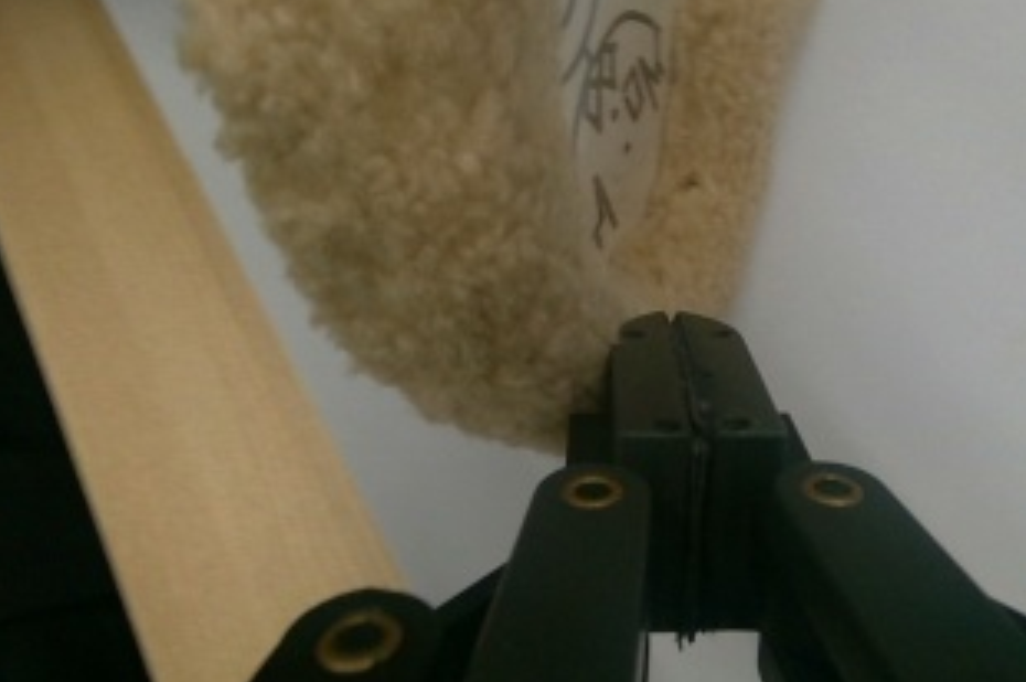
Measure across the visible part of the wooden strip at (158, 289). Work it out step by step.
Real span ~ 5.1 cm
Opposite edges: (34, 334), (233, 262)
Span in pixels = sqrt((233 - 34)**2 + (334 - 262)**2) = 212 px
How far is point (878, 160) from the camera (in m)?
0.182
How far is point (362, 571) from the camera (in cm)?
14.7
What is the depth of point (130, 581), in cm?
15.3
